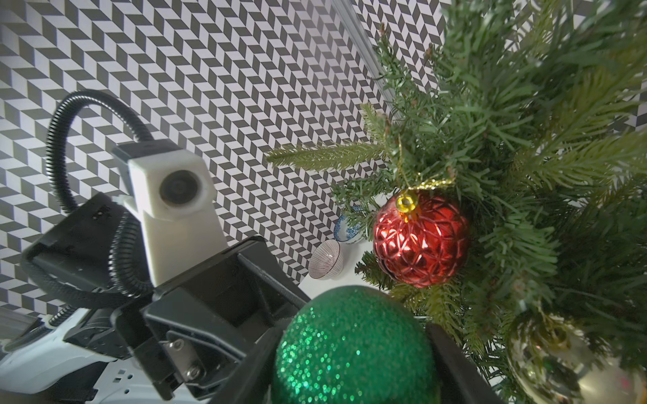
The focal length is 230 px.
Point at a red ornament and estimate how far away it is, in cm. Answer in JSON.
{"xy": [421, 232], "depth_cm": 11.7}
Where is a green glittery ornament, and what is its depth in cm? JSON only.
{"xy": [353, 351], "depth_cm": 6.7}
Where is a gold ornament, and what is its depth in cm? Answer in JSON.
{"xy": [560, 372], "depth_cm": 12.0}
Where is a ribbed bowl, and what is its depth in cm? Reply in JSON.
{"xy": [327, 260], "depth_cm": 66.1}
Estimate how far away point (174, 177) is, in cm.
13.0
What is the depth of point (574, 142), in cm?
11.4
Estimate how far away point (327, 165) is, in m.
0.20
